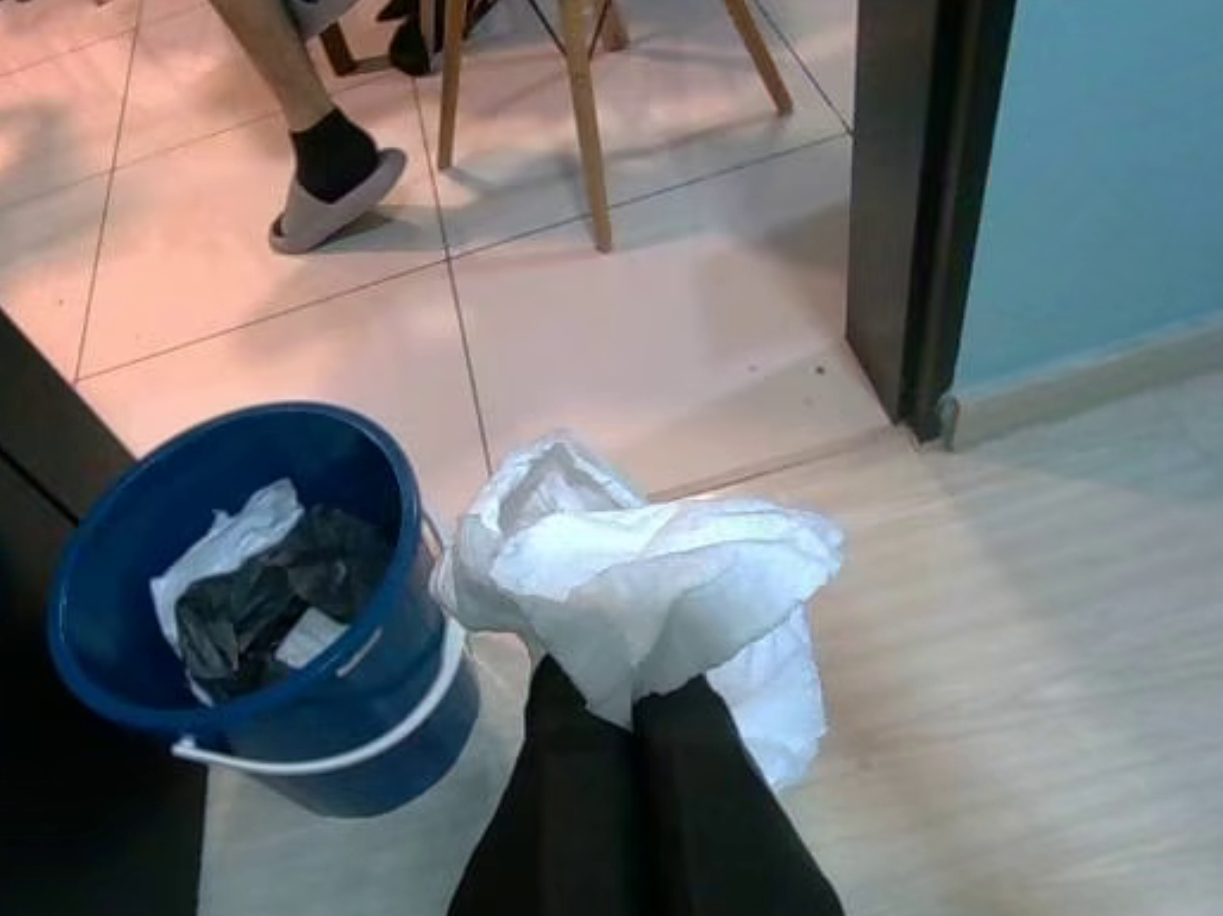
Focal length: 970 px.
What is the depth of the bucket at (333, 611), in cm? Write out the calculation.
Real size ≈ 31.6 cm
Endpoints: (89, 515), (465, 664)
Size in the image = √((465 - 89)² + (664 - 515)²) = 404 px
Distance from the camera = focal length × real size / size in the image = 970 × 31.6 / 404 = 75.9 cm
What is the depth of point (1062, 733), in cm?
78.0
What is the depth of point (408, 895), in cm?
82.4
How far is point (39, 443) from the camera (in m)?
0.82
